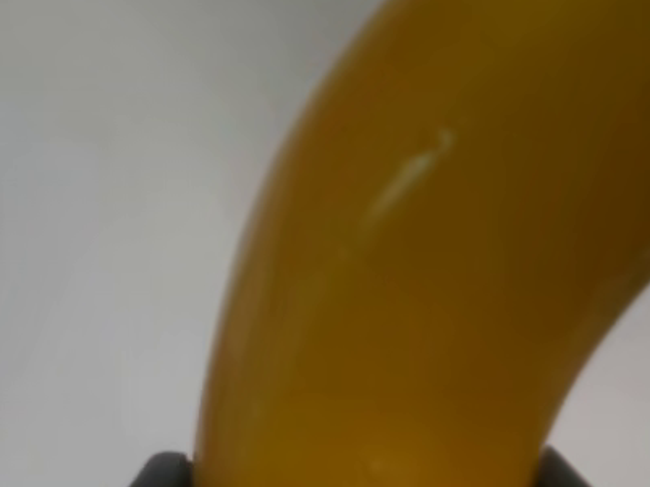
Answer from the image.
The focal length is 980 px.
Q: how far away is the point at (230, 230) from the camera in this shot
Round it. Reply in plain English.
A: About 22 cm.
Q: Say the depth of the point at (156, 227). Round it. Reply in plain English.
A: That's 22 cm.
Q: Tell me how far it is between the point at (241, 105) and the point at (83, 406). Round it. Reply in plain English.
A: It comes to 9 cm.
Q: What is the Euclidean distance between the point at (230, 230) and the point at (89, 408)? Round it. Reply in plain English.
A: About 7 cm, straight-line.
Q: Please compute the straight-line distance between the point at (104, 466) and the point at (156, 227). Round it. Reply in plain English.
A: About 7 cm.
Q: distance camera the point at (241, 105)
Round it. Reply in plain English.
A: Close to 21 cm.
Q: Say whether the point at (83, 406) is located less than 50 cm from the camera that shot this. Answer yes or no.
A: Yes
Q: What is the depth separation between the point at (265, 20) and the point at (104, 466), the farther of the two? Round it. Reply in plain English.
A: About 6 cm.
